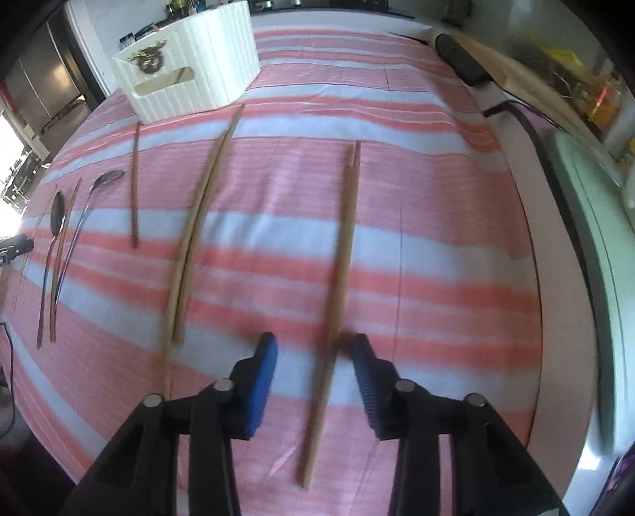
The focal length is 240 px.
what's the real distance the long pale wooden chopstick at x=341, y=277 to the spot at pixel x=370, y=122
Around 15.1 cm
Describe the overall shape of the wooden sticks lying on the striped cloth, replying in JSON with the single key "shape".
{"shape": "long, thin and straight"}
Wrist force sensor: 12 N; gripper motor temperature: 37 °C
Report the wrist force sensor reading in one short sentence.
The wrist force sensor reads 12 N.
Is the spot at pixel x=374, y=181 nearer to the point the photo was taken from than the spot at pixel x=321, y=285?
No
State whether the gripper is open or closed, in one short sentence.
The gripper is open.
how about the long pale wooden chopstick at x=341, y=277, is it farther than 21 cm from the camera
No
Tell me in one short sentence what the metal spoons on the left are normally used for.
They are normally used for eating, stirring or scooping food.
